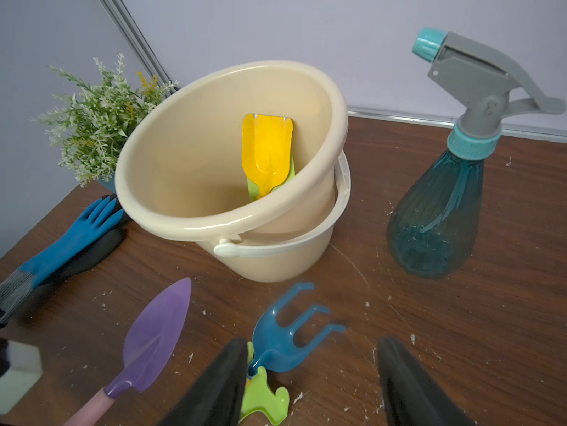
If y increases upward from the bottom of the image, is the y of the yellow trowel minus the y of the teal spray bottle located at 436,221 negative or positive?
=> Positive.
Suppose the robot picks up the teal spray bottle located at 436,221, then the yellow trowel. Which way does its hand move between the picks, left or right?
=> Left.
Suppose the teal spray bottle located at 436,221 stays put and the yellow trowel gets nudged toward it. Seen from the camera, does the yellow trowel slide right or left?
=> Right.
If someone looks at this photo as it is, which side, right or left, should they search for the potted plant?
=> Left.
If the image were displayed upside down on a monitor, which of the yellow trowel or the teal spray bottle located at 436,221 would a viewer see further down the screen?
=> The yellow trowel.
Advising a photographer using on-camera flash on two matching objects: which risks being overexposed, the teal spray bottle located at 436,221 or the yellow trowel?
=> The teal spray bottle.
